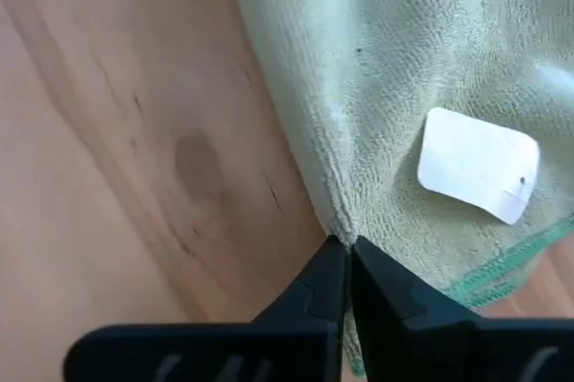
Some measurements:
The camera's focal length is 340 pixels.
the white tag at <478, 165> span across ... 3.2 centimeters
the white tag at <478, 165> longest dimension ... 4.7 centimeters
